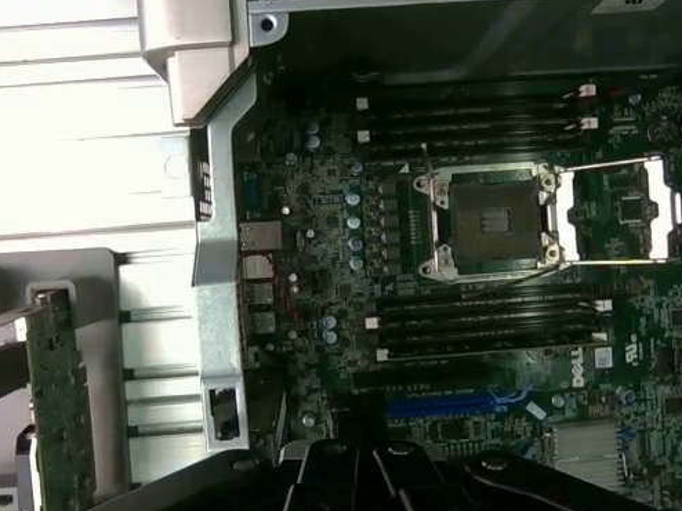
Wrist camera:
In the real scene, pixel (664, 355) and pixel (584, 305) are separated by 6 cm, point to point.
The vector from pixel (470, 90) to pixel (447, 444) has a length of 23 cm.
The photo places pixel (568, 181) at a depth of 34 cm.
From the viewpoint of this photo, pixel (664, 355) is 36 cm away.
